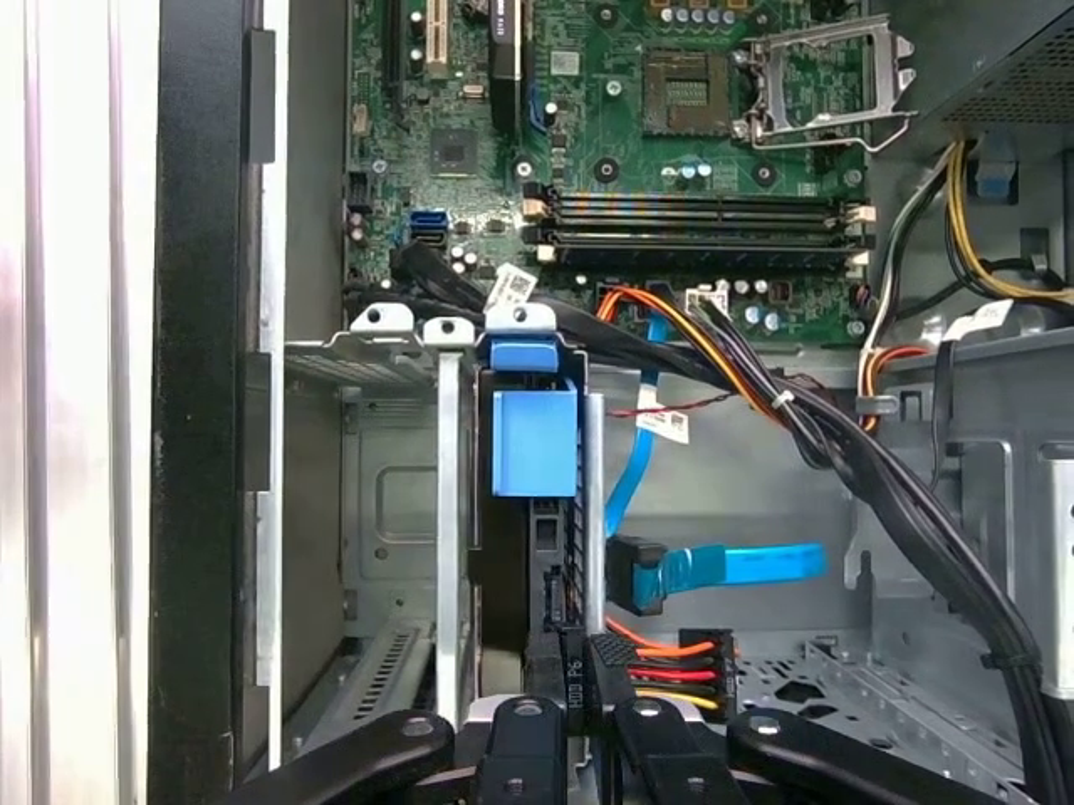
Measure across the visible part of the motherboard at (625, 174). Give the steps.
Actual size ≈ 24.0 cm
Edge pixels: (346, 174), (865, 174)
Size in pixels = 865 - 346 = 519 px
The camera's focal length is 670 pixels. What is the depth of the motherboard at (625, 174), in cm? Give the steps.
Depth = focal length * actual size / size in pixels = 670 * 24.0 / 519 = 31.0 cm
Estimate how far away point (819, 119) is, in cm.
30.0
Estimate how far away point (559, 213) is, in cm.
29.8
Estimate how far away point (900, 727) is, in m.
0.232
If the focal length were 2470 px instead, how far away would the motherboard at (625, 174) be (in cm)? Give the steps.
Depth = focal length * actual size / size in pixels = 2470 * 24.0 / 519 = 114.2 cm
